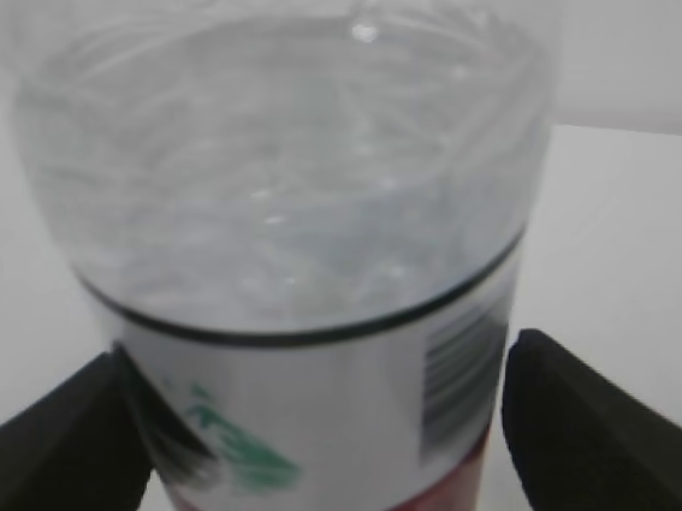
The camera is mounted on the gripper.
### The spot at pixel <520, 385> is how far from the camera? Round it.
10 cm.

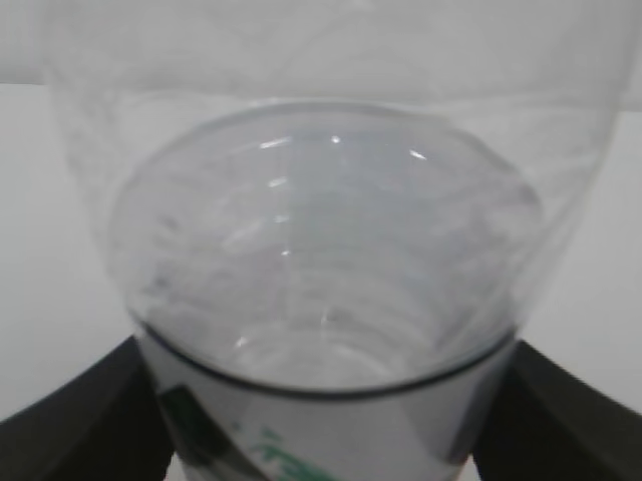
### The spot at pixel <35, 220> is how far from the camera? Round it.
25 cm.

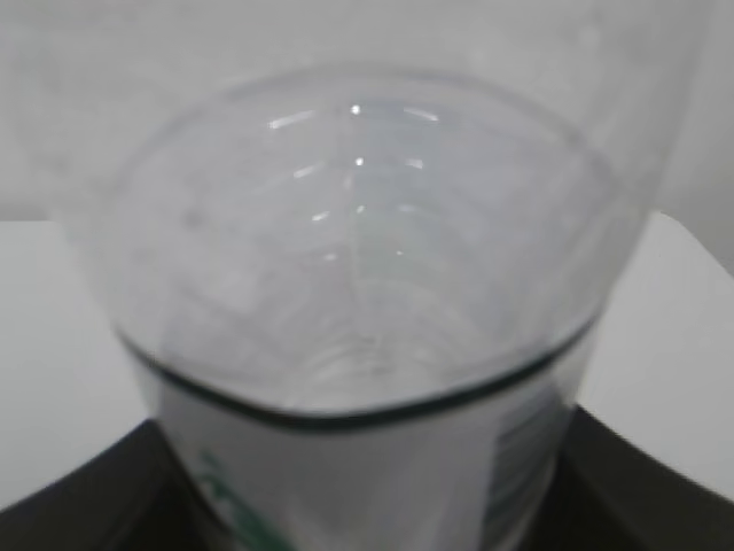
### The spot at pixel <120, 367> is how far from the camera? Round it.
29 cm.

